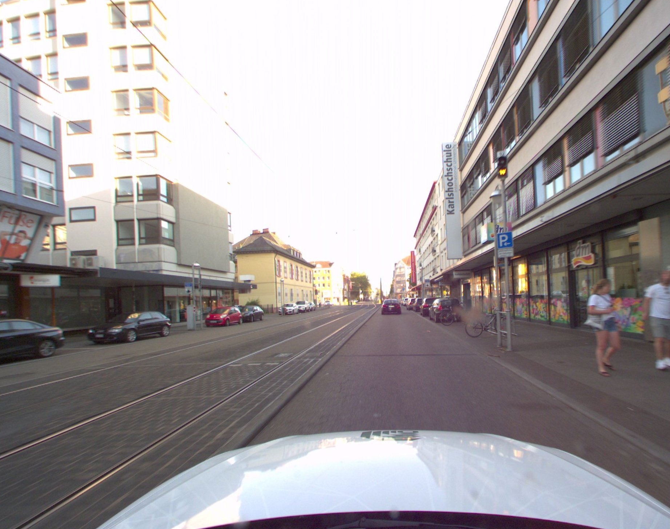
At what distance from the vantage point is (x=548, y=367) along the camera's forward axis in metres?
6.57

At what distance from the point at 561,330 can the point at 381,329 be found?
8.58 meters

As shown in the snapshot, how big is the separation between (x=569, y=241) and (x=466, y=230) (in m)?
16.8

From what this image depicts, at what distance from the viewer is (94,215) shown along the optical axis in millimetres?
29394

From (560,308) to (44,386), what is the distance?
1526 centimetres

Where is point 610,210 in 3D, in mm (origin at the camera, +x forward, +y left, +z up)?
(8349, -7106, 1416)

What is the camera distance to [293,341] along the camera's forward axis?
13422 millimetres

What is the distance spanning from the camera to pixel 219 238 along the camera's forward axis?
36992 mm

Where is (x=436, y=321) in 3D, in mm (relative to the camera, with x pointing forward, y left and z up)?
(19858, -6008, -3324)

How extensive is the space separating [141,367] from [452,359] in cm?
768

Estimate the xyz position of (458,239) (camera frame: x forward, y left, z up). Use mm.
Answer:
(29371, -10709, 2073)

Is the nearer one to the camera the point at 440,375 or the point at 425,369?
the point at 440,375

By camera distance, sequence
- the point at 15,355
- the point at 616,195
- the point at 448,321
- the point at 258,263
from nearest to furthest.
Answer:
the point at 616,195, the point at 15,355, the point at 448,321, the point at 258,263

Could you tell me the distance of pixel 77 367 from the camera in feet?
36.3

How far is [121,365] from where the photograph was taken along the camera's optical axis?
10.1 metres

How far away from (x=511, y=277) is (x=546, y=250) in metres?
4.32

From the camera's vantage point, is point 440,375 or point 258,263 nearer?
point 440,375

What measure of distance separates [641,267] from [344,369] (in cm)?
786

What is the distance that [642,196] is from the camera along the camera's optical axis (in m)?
7.20

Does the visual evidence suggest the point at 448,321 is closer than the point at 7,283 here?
Yes

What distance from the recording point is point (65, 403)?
606cm

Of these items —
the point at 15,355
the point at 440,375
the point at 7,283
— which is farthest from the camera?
the point at 7,283

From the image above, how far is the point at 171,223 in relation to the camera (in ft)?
98.9
